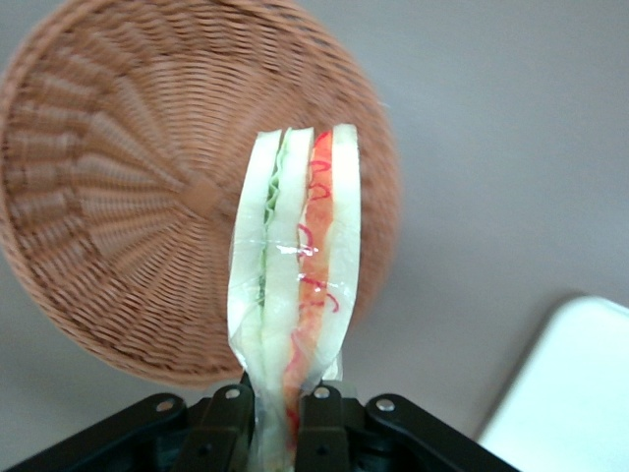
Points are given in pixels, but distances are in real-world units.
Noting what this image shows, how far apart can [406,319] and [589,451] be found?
22.5 centimetres

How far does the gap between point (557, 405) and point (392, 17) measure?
0.370 m

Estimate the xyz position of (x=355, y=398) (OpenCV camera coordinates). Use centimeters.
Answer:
(1.2, 5.1, 12.3)

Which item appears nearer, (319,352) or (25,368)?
(319,352)

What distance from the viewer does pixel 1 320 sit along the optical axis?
352 millimetres

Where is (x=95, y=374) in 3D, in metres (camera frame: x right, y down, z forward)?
(-0.212, 0.127, 0.363)

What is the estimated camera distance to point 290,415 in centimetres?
11.6

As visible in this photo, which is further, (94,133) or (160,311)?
(160,311)

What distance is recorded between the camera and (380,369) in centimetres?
35.3

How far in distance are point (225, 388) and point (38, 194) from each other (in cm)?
26.6

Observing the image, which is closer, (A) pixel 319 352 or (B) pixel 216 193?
(A) pixel 319 352

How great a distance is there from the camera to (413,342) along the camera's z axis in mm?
346

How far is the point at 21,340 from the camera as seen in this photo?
357 mm

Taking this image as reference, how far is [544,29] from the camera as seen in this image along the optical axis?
0.285 meters

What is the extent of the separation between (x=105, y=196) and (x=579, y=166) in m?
0.388

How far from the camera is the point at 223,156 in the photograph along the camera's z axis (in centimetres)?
30.2

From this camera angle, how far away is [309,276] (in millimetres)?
129

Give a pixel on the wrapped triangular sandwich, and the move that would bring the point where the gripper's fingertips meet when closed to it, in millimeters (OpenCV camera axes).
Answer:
(296, 266), offset (5, -44, -33)
